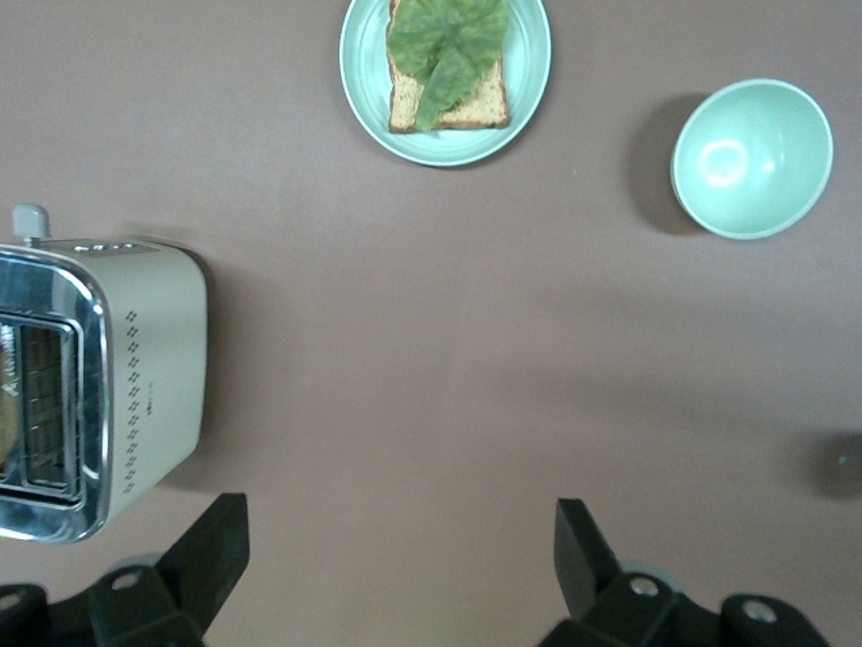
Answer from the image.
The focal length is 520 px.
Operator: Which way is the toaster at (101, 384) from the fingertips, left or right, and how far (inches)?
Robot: left 10.1
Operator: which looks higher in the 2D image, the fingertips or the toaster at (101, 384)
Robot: the toaster at (101, 384)
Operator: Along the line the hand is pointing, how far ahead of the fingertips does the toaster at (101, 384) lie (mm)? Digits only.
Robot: 250
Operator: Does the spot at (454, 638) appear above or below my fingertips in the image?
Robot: below
